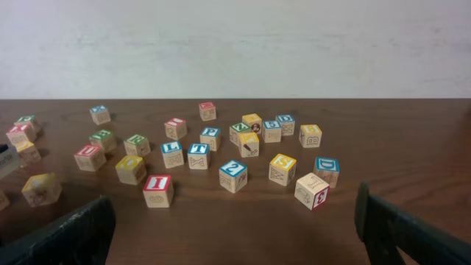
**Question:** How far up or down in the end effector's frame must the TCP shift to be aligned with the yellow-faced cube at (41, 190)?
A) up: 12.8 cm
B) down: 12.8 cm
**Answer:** B

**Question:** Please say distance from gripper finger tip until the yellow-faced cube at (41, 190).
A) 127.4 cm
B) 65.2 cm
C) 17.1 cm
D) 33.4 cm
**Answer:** D

